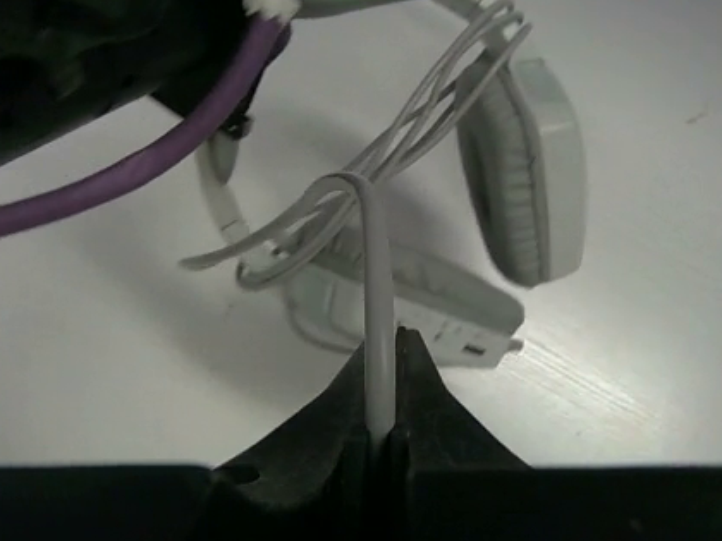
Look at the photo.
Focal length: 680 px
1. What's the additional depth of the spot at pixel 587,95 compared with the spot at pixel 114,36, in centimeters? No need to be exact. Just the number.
36
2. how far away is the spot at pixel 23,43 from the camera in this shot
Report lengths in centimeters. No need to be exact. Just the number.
16
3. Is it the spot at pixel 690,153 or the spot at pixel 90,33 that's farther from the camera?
spot at pixel 690,153
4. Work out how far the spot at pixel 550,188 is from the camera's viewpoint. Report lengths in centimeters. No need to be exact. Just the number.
32
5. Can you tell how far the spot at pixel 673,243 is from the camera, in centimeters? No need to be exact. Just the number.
49
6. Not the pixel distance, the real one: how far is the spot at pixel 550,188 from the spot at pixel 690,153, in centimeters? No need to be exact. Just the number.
26
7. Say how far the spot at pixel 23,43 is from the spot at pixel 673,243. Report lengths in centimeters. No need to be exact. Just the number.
46
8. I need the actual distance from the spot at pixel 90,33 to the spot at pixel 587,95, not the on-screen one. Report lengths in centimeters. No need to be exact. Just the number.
44
